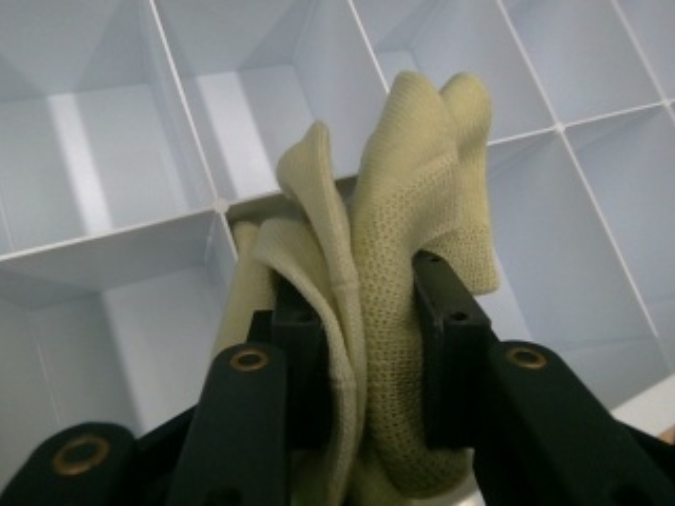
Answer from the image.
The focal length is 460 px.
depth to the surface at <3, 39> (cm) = 12.5
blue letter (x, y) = no blue letter visible
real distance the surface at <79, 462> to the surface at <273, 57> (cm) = 16.3
